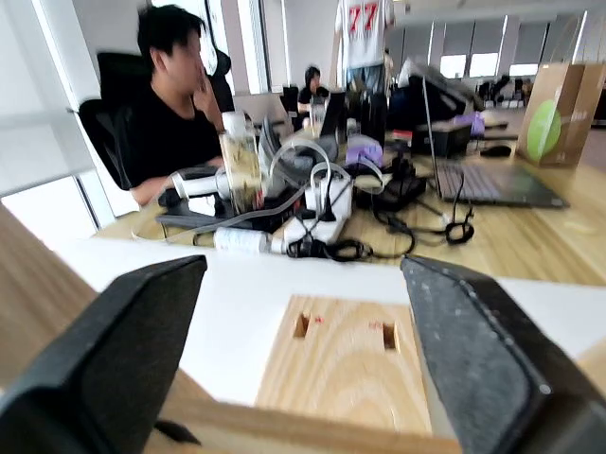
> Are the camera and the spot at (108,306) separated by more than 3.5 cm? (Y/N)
Y
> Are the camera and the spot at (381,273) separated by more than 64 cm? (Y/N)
N
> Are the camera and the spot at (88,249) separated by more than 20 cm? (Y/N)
Y
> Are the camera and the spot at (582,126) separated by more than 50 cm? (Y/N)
Y
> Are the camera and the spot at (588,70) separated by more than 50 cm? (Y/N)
Y
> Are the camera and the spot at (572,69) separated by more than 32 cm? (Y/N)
Y
